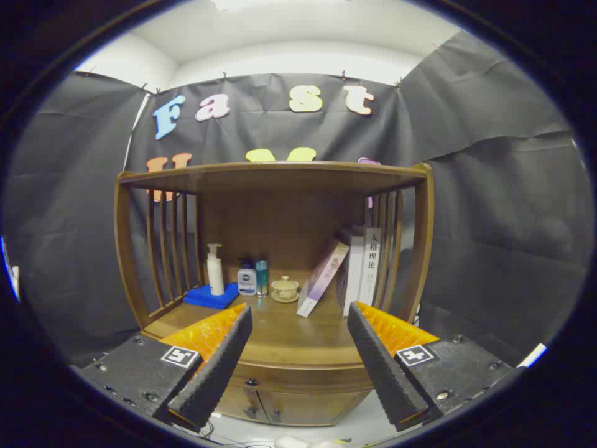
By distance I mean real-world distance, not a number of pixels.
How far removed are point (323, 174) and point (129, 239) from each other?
413mm

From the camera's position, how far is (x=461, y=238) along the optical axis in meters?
0.617

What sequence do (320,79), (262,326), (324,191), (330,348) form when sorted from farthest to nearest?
(320,79) > (324,191) > (262,326) > (330,348)

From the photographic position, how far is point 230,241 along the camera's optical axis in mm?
623

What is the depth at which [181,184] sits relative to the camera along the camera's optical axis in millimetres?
367

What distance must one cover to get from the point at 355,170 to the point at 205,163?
37.20 inches

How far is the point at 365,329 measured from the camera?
10.2 cm

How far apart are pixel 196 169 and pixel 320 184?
0.233 m

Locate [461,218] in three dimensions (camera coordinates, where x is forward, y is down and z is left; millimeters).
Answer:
(621, -32, -677)

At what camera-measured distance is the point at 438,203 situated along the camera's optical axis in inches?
29.51

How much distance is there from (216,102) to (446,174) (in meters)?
1.310

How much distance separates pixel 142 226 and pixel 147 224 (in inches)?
33.61

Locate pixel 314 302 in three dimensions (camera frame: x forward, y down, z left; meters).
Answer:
(0.464, 0.223, -0.041)

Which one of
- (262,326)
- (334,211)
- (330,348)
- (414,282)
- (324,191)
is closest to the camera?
(414,282)

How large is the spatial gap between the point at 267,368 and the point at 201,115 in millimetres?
1333

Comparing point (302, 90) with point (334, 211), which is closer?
point (334, 211)

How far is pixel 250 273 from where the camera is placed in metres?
0.591

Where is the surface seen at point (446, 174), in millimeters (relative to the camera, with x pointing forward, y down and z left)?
(690, -259, -665)

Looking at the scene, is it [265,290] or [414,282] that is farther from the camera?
[265,290]

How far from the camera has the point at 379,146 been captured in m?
0.902

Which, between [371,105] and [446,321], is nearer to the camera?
[446,321]

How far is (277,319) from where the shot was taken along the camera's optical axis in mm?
460

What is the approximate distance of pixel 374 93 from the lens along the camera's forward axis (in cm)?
86.5
